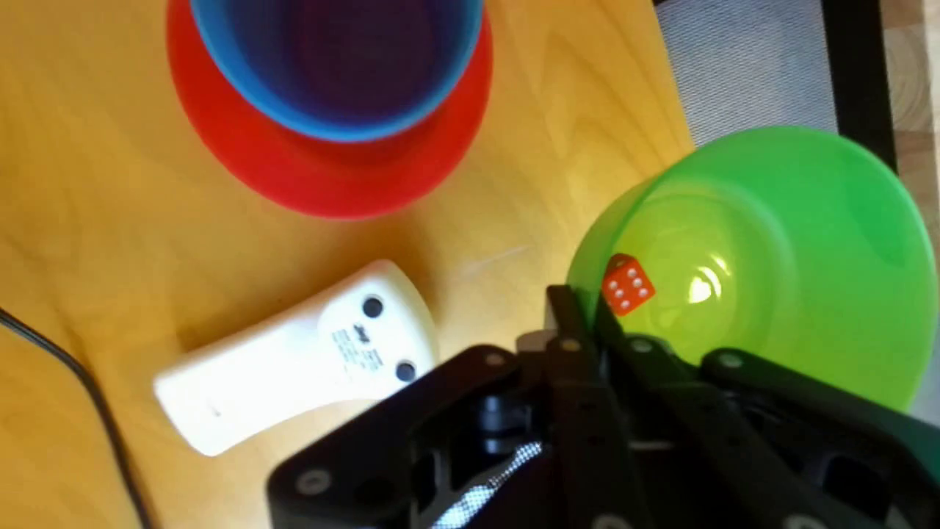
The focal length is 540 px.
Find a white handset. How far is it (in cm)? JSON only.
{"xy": [316, 359], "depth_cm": 24.8}
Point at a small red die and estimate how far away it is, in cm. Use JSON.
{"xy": [627, 284], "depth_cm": 19.6}
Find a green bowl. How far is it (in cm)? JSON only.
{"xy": [829, 242], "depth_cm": 19.1}
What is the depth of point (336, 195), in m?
0.233
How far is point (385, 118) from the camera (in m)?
0.162
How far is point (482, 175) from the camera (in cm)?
26.2
